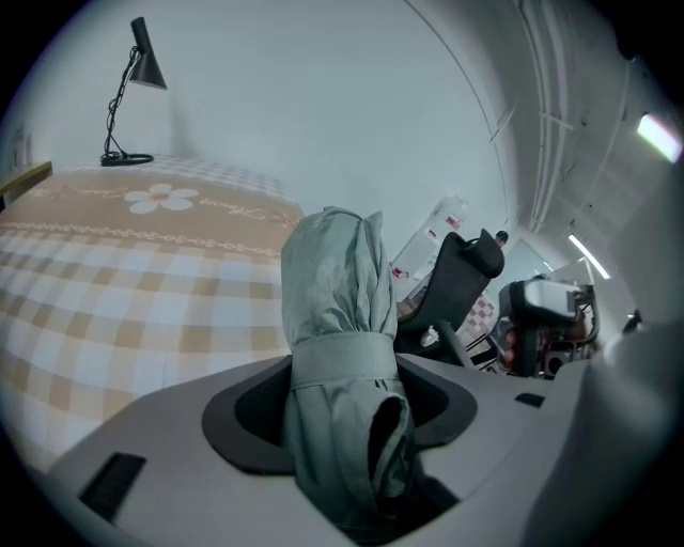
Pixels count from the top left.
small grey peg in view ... no
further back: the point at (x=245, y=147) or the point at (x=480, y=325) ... point at (x=480, y=325)
